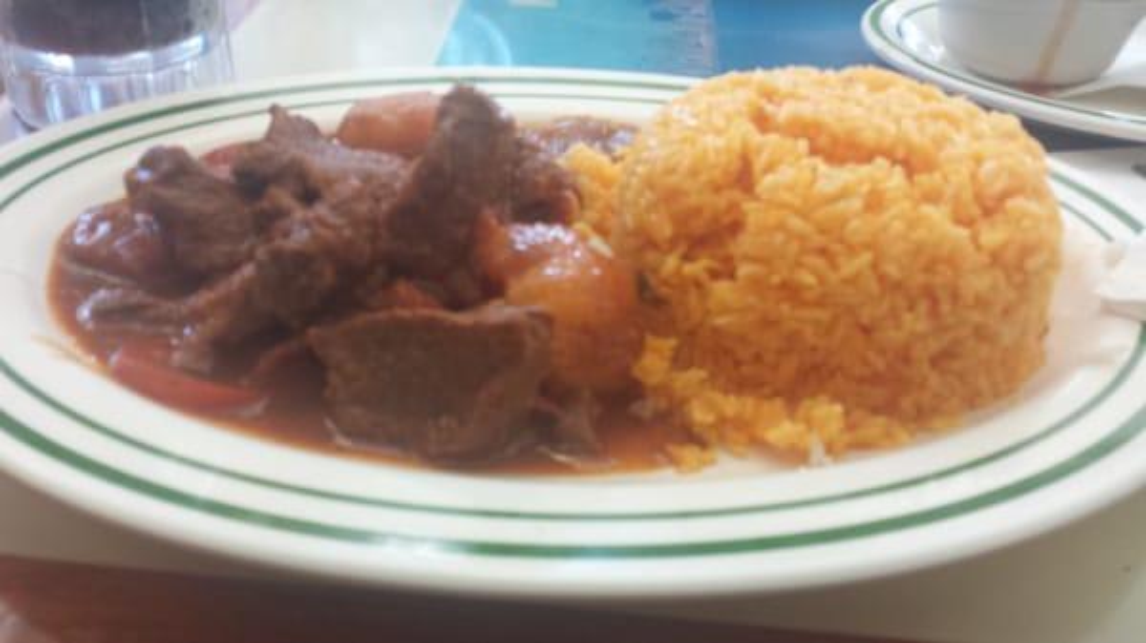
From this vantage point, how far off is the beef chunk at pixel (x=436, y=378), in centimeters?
35.2 centimeters or so.
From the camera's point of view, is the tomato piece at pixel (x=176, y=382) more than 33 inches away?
no
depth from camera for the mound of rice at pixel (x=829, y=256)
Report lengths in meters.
0.374 meters.
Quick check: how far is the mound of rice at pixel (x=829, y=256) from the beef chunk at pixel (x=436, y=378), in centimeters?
The distance is about 9.5 centimeters.
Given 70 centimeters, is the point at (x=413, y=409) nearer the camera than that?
yes
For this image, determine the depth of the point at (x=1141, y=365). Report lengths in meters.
It's 0.367 meters away.
